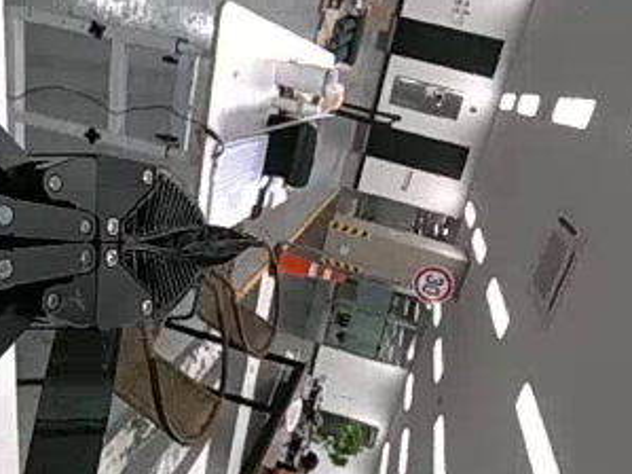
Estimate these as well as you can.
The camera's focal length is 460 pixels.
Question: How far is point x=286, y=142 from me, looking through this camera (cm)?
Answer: 147.9 cm

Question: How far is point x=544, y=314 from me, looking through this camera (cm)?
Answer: 393.8 cm

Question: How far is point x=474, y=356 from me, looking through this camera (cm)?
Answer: 584.9 cm

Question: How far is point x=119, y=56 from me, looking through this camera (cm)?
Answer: 121.1 cm

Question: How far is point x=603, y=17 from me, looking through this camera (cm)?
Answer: 444.0 cm

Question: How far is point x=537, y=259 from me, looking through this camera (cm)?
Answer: 447.4 cm

